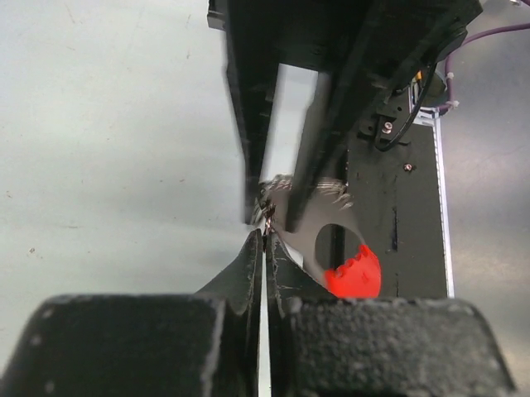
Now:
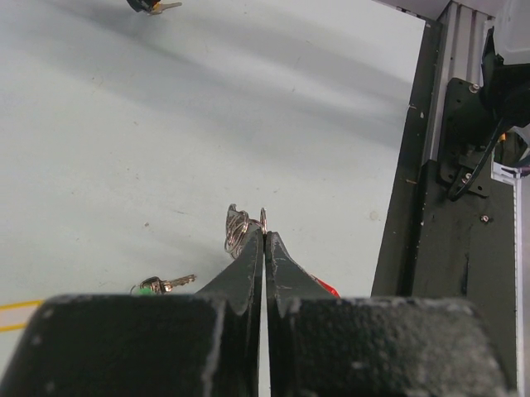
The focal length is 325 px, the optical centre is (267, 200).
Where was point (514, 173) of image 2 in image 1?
[432, 113]
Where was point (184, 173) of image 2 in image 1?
[69, 179]
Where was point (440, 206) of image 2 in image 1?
[363, 162]
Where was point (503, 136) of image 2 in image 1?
[418, 75]
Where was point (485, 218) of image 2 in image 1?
[409, 167]
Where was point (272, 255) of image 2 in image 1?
on the gripper
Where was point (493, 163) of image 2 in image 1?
[411, 106]
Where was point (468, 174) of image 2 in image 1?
[387, 123]
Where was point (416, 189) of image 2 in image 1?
[337, 147]
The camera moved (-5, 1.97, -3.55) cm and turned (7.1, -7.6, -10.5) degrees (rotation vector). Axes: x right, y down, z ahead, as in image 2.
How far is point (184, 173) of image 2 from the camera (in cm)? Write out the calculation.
In image 1: (69, 179)
Lens distortion: small
Without the rotation = (69, 179) rotated by (-7.1, 7.6, 10.5) degrees = (128, 190)
Shift in x = 128 - 184 = -56 px
Pixels from centre = 128 - 267 = -139 px
Depth = (focal length * move right - pixels from centre * move ahead) / shift = (325 * (-5) - (-139) * (-3.55)) / (-56) = (-1625 - 493.45) / (-56) = -2118.45 / (-56) = 37.8 cm
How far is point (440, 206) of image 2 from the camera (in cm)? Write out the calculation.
In image 1: (363, 162)
Lens distortion: small
Without the rotation = (363, 162) rotated by (-7.1, 7.6, 10.5) degrees = (413, 224)
Shift in x = 413 - 440 = -27 px
Pixels from centre = 413 - 267 = 146 px
Depth = (focal length * move right - pixels from centre * move ahead) / shift = (325 * (-5) - 146 * (-3.55)) / (-27) = (-1625 - (-518.3)) / (-27) = -1106.7 / (-27) = 41.0 cm
